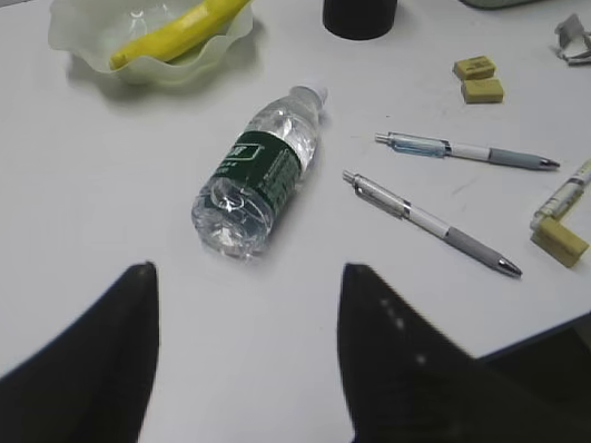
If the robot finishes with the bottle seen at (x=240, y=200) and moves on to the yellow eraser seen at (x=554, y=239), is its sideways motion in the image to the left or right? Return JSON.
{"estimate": "right"}

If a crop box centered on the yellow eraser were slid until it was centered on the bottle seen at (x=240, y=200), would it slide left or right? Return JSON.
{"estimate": "left"}

